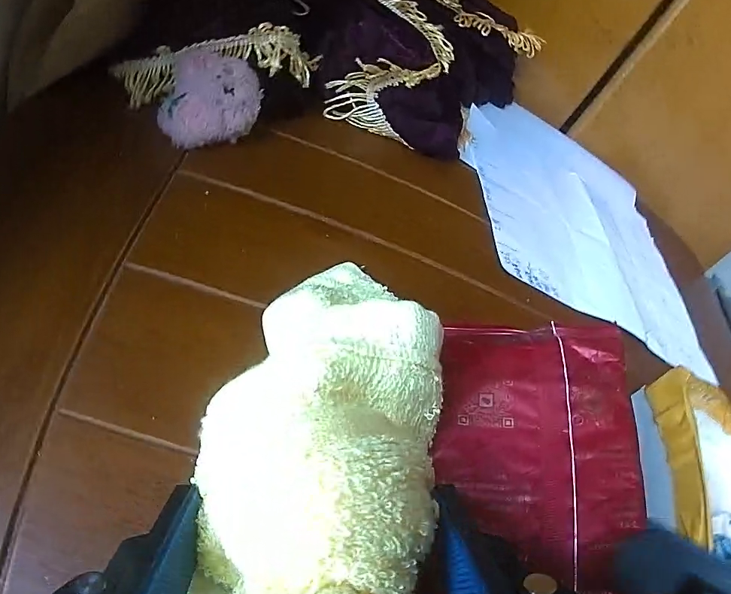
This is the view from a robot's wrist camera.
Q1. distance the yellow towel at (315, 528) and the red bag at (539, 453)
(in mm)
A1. 87 mm.

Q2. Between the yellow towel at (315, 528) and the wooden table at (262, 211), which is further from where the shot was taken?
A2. The wooden table.

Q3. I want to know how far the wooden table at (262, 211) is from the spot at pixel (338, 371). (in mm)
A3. 124 mm.

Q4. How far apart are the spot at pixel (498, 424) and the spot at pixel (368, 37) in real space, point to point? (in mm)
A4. 253 mm.

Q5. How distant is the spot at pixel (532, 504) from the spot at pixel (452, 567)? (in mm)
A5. 47 mm.

